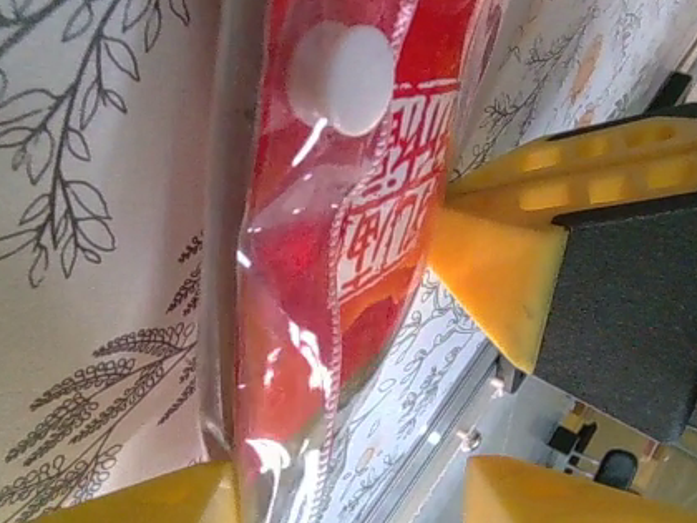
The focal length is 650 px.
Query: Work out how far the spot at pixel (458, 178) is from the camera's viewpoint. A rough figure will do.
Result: 6 in.
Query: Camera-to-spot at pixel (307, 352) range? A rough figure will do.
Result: 4 in.
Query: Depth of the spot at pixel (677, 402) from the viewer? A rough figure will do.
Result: 5 in.
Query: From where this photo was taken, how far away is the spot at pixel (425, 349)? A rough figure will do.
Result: 8 in.
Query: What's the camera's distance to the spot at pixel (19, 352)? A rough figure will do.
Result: 3 in.
